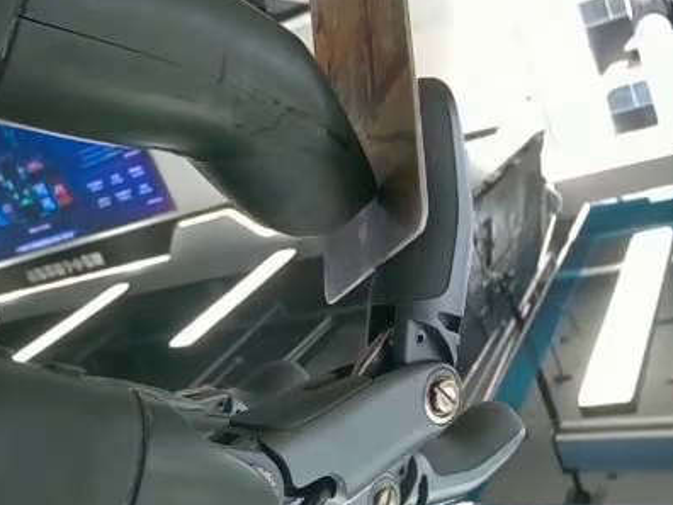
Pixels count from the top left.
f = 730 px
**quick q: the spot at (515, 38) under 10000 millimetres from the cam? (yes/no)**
yes

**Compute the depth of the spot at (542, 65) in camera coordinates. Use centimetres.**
Approximately 484.7 centimetres.

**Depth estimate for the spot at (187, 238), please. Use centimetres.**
About 586.8 centimetres.

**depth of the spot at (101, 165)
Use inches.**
That's 236.7 inches.

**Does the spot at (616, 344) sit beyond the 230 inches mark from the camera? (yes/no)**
no

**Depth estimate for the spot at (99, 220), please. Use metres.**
6.306 metres from the camera.

